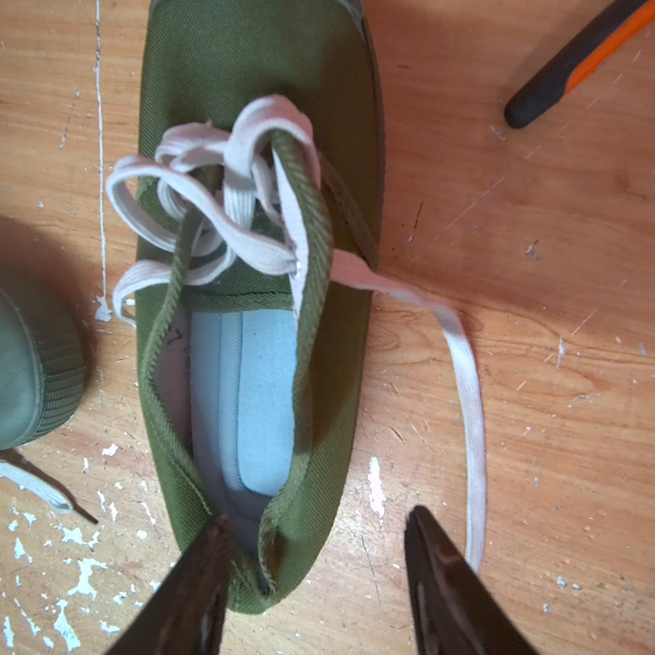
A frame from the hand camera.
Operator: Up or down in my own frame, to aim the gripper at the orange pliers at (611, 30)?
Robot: up
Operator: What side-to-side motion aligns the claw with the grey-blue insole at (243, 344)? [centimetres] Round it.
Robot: left: 4 cm
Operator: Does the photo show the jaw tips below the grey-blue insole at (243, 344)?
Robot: yes
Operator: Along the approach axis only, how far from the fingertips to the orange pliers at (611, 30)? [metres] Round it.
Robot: 0.10 m
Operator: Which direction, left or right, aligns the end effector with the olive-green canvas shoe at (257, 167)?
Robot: left
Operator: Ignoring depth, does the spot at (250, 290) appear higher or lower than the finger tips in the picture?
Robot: higher
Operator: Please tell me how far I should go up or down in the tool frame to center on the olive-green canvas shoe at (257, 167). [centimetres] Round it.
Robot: up: 8 cm
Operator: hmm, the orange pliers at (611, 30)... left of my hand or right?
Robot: right
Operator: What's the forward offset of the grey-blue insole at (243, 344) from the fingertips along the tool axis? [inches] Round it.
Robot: 3 in
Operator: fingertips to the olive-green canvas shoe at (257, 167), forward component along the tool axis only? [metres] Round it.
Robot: 0.04 m
